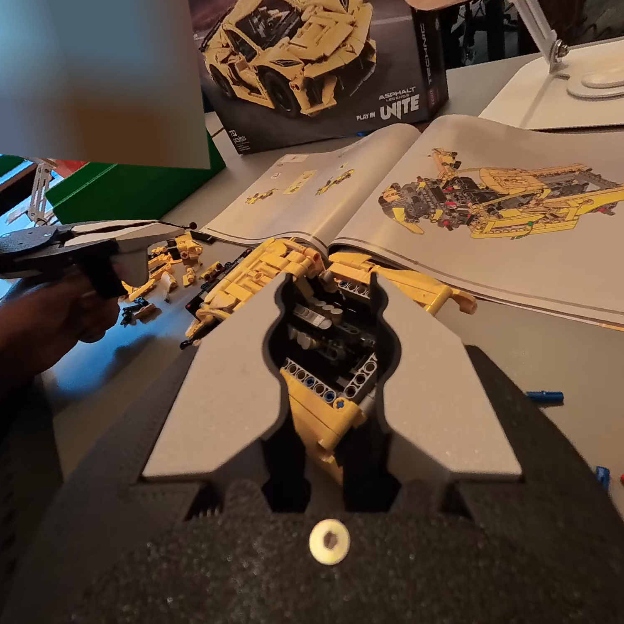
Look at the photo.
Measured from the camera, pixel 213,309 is 227 mm away.
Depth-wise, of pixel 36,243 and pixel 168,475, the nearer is pixel 168,475.
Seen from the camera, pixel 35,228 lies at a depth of 349 mm.
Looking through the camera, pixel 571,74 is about 323 mm away.
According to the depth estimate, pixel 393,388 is 79 mm from the camera.
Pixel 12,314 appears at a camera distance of 316 mm.
